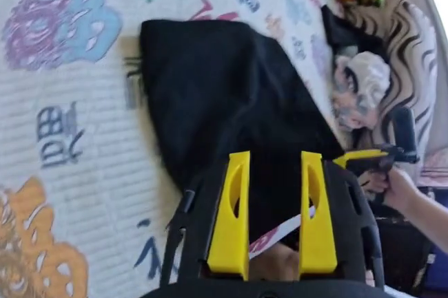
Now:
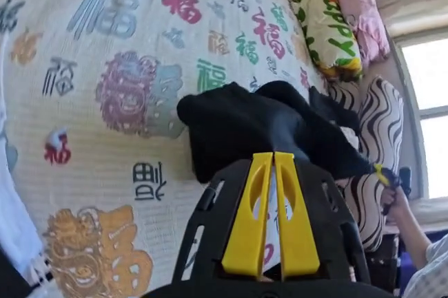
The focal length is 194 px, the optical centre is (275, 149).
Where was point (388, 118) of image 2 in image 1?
[421, 45]
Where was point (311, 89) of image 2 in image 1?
[323, 8]
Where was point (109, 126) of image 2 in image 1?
[11, 67]
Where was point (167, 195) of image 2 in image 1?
[87, 153]
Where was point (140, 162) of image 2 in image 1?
[46, 107]
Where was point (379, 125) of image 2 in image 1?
[411, 52]
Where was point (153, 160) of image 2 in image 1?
[63, 100]
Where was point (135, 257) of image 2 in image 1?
[60, 253]
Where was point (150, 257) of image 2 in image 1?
[80, 252]
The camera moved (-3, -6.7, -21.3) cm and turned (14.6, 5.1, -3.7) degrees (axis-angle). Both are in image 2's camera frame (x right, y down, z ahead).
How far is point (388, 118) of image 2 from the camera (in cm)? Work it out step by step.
In image 1: (421, 45)
Lens distortion: too large to triangulate
Depth by eye ≈ 112.2 cm
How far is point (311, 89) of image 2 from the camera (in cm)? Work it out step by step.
In image 1: (323, 8)
Lens distortion: too large to triangulate
Depth by eye ≈ 108.3 cm
